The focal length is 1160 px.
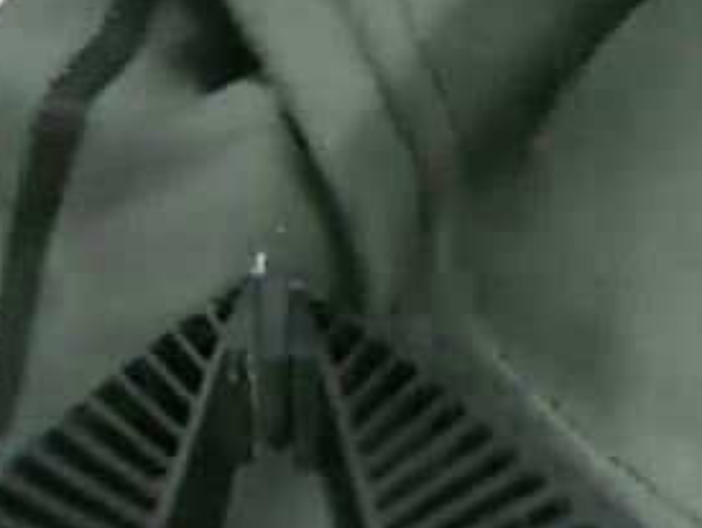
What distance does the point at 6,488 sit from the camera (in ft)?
0.310

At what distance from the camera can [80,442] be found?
0.331 ft

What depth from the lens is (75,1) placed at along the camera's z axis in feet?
0.489

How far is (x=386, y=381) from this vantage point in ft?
0.366

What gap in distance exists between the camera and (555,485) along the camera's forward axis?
0.096 metres

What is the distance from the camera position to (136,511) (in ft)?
0.316

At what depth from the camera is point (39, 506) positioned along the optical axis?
0.094m
